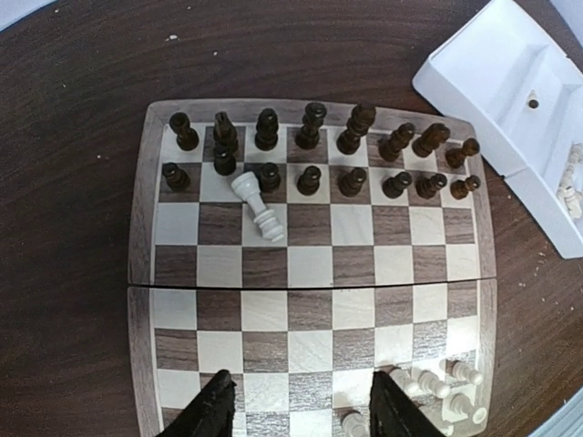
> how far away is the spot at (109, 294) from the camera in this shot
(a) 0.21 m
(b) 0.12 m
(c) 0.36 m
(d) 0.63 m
a
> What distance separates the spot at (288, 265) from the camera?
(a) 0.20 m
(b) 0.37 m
a
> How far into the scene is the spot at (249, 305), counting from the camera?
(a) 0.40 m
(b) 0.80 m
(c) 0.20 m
c
